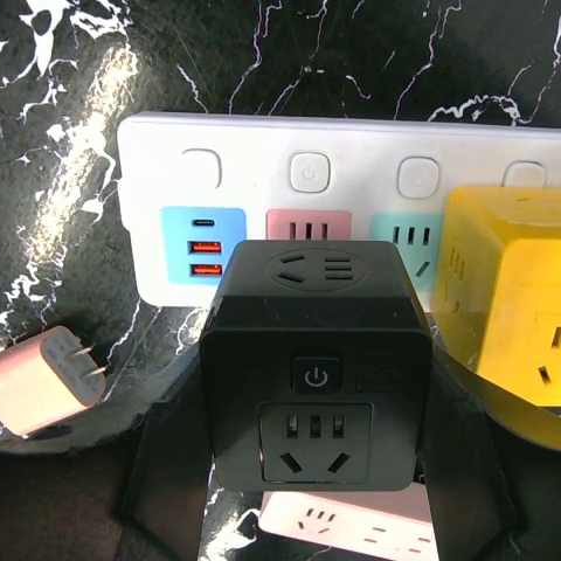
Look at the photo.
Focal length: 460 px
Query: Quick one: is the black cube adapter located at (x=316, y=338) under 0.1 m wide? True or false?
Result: True.
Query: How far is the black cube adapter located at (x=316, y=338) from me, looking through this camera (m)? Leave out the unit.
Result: 0.112
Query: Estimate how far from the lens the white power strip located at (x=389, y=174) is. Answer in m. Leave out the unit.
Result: 0.177
